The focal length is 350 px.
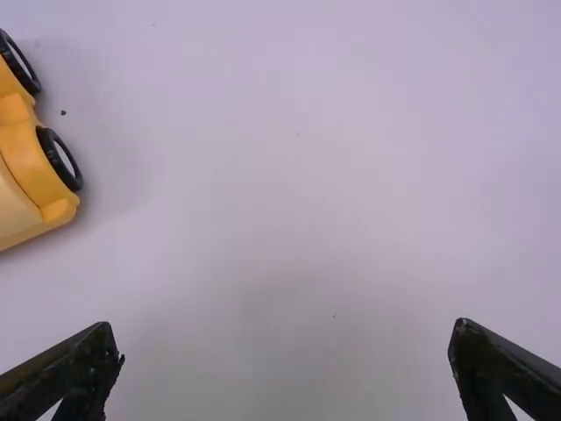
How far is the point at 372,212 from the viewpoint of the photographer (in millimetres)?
170

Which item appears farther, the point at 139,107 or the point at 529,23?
the point at 529,23

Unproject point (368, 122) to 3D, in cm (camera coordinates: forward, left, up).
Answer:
(18.1, -4.6, 4.9)

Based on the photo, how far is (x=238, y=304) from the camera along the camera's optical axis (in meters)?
0.149

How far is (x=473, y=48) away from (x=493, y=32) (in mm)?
21

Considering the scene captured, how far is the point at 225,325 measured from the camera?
0.146 metres

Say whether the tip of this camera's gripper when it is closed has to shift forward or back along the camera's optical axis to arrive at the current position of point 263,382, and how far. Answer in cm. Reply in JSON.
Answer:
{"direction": "forward", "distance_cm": 4.9}

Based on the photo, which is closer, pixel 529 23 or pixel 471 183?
pixel 471 183

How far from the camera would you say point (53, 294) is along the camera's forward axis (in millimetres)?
138

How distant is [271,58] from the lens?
18.0 centimetres

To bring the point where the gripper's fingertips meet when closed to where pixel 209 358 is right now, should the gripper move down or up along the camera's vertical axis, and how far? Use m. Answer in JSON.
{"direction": "down", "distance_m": 0.025}

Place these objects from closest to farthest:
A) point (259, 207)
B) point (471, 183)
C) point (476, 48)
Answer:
1. point (259, 207)
2. point (471, 183)
3. point (476, 48)

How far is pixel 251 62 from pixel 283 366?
0.147 metres

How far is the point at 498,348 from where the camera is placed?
0.243 feet

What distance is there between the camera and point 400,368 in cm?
15.5

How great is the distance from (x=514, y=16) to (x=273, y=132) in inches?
7.16

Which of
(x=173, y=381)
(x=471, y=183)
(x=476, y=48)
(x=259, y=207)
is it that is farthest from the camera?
(x=476, y=48)

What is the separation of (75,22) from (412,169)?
18.3cm

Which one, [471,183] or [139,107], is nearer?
[139,107]

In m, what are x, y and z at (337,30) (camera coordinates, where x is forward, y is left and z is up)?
(0.191, -0.031, 0.103)

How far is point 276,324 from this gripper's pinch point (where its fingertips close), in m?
0.057

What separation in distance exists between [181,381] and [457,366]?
103 millimetres

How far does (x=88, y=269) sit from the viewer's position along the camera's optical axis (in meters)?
0.142

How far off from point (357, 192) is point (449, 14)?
0.135m

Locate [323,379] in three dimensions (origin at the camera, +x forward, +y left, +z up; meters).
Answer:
(0.148, -0.018, -0.071)

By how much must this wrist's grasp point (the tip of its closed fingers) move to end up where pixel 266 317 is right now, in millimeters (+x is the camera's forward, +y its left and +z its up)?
(55, 7, -10)

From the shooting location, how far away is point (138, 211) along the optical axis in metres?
0.151
